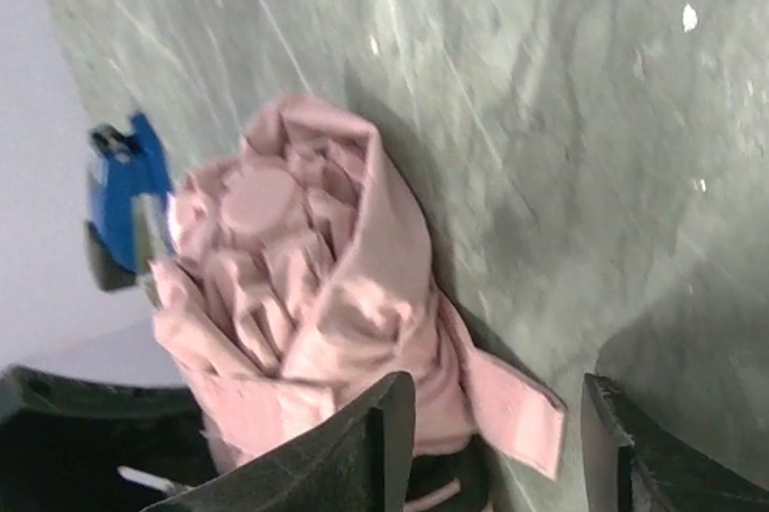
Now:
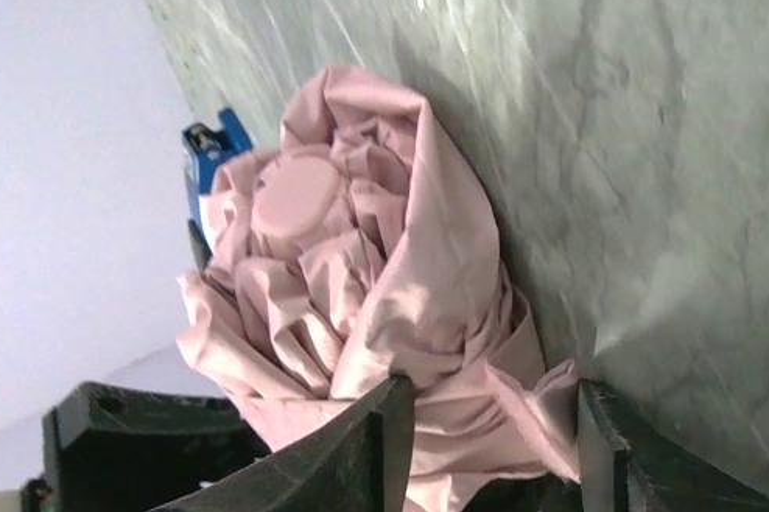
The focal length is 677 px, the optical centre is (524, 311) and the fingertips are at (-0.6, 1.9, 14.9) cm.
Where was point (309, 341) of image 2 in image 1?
[265, 324]
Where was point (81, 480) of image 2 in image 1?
[12, 458]
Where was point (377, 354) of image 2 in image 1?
[329, 337]
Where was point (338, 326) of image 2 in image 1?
[292, 311]
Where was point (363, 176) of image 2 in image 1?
[317, 186]
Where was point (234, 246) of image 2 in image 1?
[204, 239]
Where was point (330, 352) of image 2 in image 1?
[283, 334]
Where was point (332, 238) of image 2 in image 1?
[292, 237]
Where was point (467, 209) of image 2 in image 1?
[406, 218]
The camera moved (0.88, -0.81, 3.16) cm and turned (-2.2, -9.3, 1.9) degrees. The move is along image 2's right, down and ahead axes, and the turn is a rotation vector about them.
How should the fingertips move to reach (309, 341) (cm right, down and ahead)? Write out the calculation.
Same point in image 1: (265, 324)
Lens distortion: small
Corrected for the turn = (265, 324) rotated by (2.2, 9.3, -1.9) degrees = (385, 304)
Shift in x = 385 - 309 = 76 px
Pixels from centre = 385 - 524 = -139 px
Depth = (focal length × move right - pixels from centre × move ahead) / shift = (677 × 0.88 - (-139) × 3.16) / 76 = (595.76 - (-439.24)) / 76 = 1035 / 76 = 13.6 cm
Right of the camera = (x - centre x) × depth / focal length = (309 - 524) × 13.6 / 677 = -4.3 cm
Down from the camera = (y - centre y) × depth / focal length = (341 - 311) × 13.6 / 677 = 0.6 cm
Offset = (right, down, depth) - fingertips = (-4.3, 0.6, 13.6) - (-0.6, 1.9, 14.9) = (-3.7, -1.3, -1.3) cm
Between the fingers? maybe
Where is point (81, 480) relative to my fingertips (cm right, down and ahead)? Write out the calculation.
Same point in image 1: (12, 458)
Lens distortion: small
Corrected for the turn = (12, 458) rotated by (2.2, 9.3, -1.9) degrees = (174, 431)
Shift in x = 174 - 81 = 93 px
Pixels from centre = 174 - 524 = -350 px
Depth = (focal length × move right - pixels from centre × move ahead) / shift = (677 × 0.88 - (-350) × 3.16) / 93 = (595.76 - (-1106)) / 93 = 1701.76 / 93 = 18.3 cm
Right of the camera ≈ -12.1 cm
Down from the camera ≈ 4.6 cm
Offset = (right, down, depth) - fingertips = (-12.1, 4.6, 18.3) - (-0.6, 1.9, 14.9) = (-11.5, 2.7, 3.4) cm
Between the fingers? no
